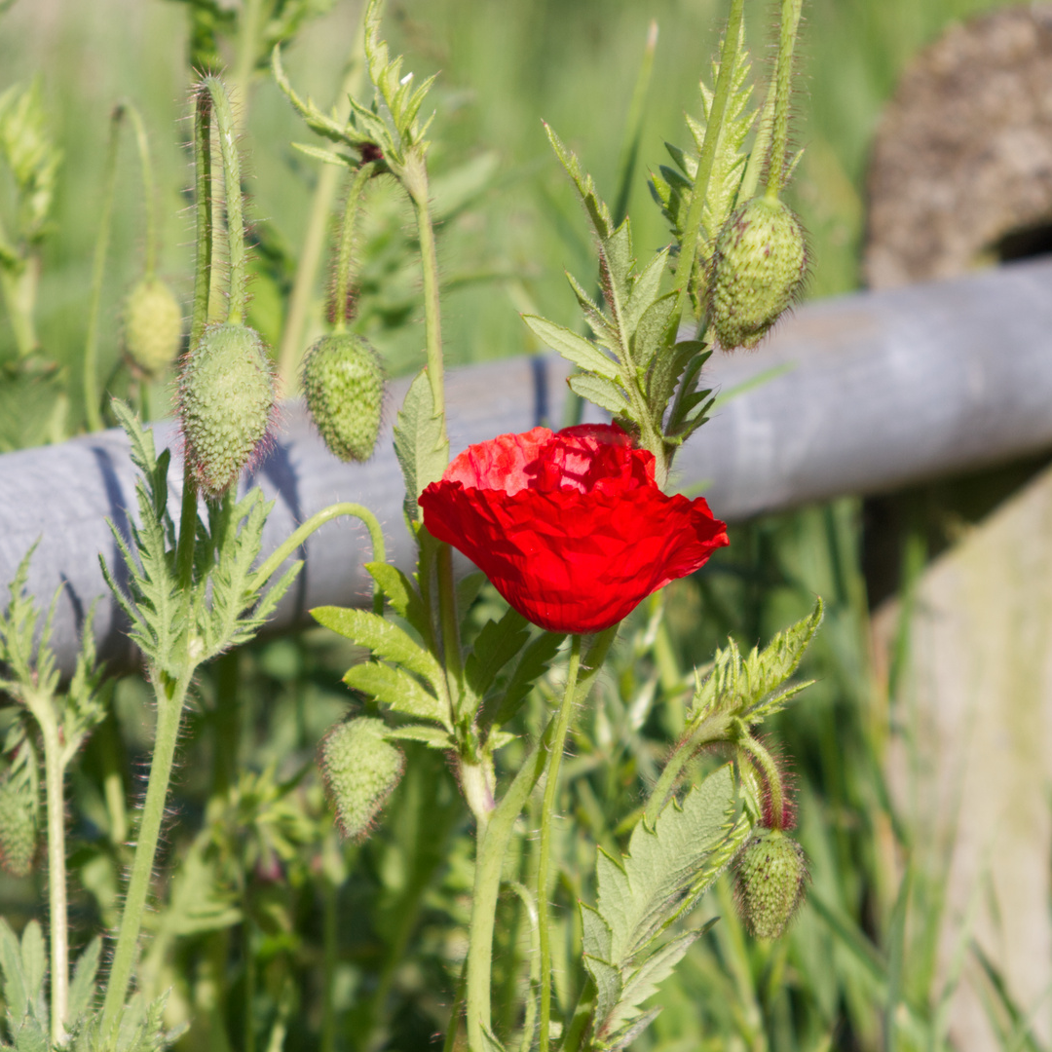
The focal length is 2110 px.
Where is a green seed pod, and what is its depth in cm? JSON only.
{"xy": [224, 404], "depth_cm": 30.6}
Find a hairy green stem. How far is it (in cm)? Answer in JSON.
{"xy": [147, 847], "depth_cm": 32.3}
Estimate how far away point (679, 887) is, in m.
0.330
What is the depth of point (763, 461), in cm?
46.6
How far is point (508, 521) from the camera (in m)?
0.297
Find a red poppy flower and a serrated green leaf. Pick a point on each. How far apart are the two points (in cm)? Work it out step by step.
Red poppy flower: at (570, 522), depth ≈ 29.7 cm
Serrated green leaf: at (420, 442), depth ≈ 32.5 cm
Gap across the image ≈ 2.8 cm
Depth gap = 32.5 - 29.7 = 2.8 cm
Distance = √(gap across the image² + depth gap²) = √(2.8² + 2.8²) = 4.0 cm
